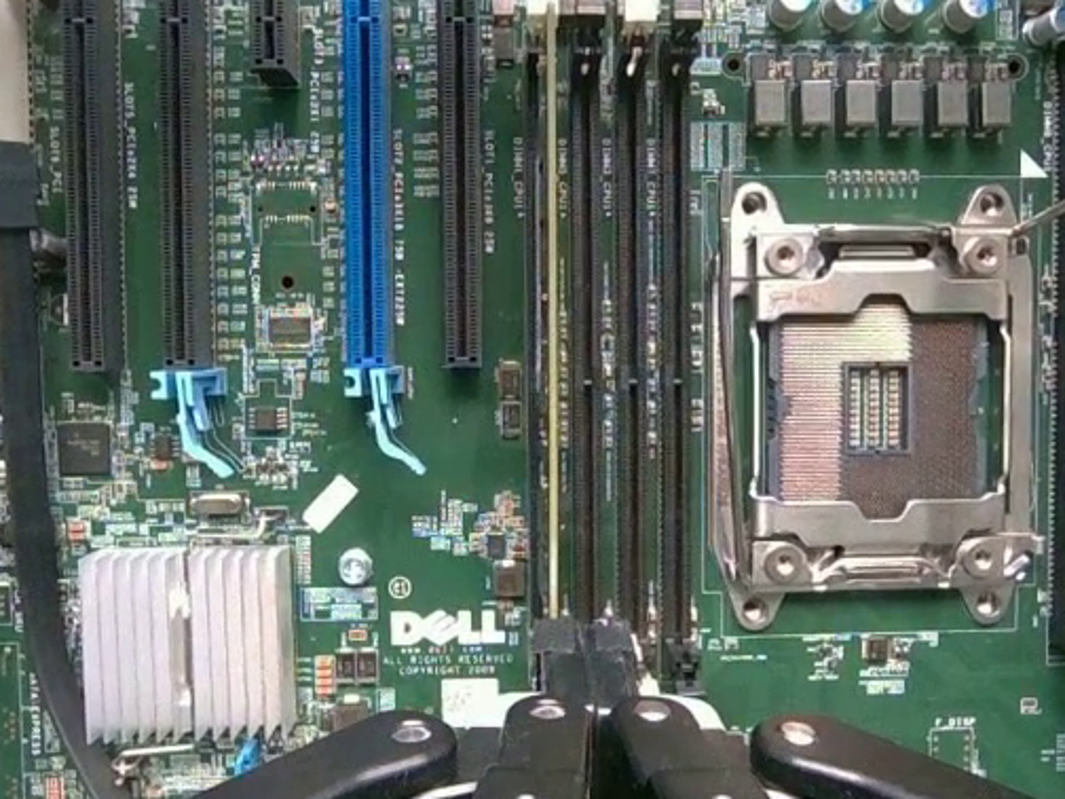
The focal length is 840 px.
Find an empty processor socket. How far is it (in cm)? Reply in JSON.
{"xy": [882, 398], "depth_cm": 19.2}
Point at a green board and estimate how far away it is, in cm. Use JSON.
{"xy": [309, 229], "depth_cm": 18.9}
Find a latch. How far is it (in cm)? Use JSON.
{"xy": [556, 1], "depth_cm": 17.0}
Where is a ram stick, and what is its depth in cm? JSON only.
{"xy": [552, 313], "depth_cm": 18.8}
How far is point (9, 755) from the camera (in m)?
0.191
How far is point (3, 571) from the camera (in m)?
0.190
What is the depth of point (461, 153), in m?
0.187
